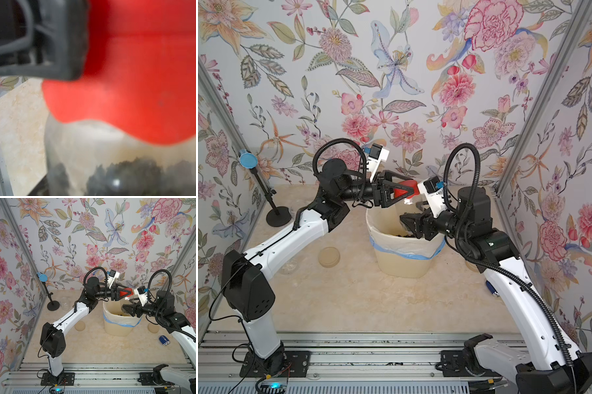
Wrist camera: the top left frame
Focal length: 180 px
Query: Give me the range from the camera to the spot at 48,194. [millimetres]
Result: 83 mm.
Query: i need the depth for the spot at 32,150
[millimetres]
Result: 588 mm.
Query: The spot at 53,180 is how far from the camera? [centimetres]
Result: 7.2 cm.
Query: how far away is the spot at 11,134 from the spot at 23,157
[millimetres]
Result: 104 mm.
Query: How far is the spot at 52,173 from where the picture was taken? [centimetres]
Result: 7.3 cm.
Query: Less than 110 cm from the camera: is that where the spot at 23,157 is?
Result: Yes.
